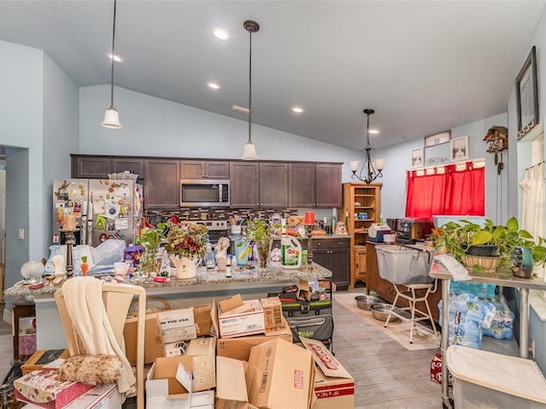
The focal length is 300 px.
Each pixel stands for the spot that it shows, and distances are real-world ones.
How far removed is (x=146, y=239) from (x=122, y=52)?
9.26 ft

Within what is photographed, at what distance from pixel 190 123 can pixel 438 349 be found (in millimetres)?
4851

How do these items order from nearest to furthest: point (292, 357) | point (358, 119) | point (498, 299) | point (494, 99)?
point (292, 357)
point (498, 299)
point (494, 99)
point (358, 119)

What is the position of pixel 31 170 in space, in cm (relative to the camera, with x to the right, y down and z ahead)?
(-297, -42, 358)

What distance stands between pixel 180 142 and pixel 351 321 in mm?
3970

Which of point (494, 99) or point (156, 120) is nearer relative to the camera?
point (494, 99)

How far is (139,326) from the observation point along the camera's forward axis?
158 centimetres

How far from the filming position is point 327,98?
392cm

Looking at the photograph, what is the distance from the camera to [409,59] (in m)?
2.77

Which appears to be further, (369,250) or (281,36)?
(369,250)

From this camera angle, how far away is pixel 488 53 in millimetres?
2510

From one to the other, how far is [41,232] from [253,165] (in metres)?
3.19

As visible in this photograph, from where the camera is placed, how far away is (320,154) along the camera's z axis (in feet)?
19.7

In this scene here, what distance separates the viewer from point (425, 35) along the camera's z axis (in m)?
2.40

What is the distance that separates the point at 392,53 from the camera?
8.91 feet

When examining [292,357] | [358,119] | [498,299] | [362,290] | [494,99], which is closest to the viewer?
[292,357]

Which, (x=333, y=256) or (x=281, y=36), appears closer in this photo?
(x=281, y=36)

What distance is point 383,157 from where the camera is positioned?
6.09 meters

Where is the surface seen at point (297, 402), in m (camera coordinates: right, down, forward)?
(0.12, 1.03, 1.57)

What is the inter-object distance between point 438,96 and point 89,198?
4321 millimetres

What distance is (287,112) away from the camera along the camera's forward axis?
4.71 metres

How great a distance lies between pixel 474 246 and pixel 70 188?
13.9ft

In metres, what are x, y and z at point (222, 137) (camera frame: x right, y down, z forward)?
(-0.93, -1.22, 5.51)
